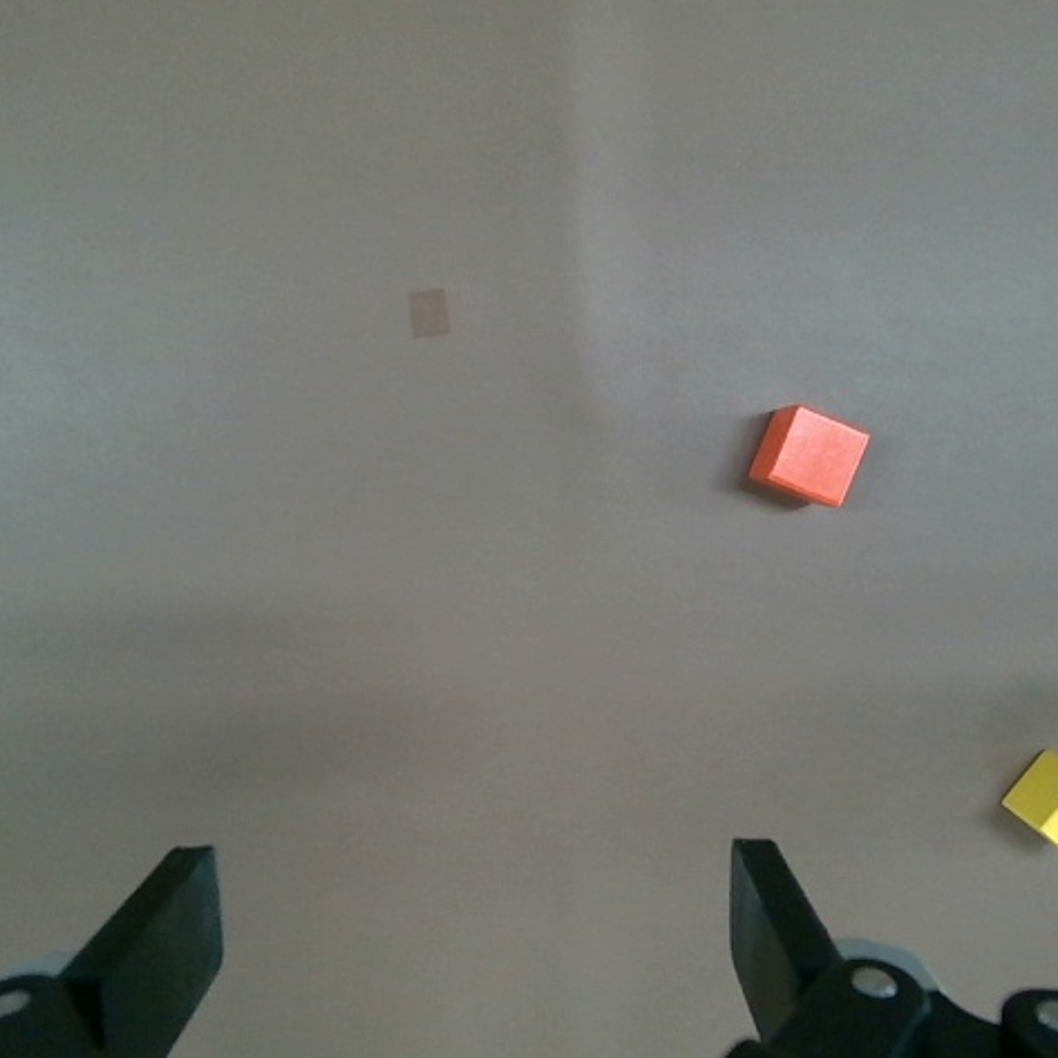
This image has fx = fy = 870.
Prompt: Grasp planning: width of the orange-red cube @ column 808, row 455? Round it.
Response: To grasp the orange-red cube @ column 808, row 455, the gripper must open about 6 cm.

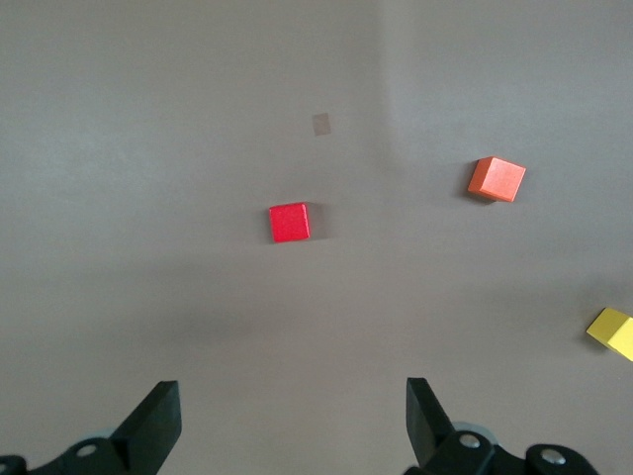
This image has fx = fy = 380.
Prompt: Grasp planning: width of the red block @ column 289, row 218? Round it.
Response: To grasp the red block @ column 289, row 218, the gripper must open about 5 cm.

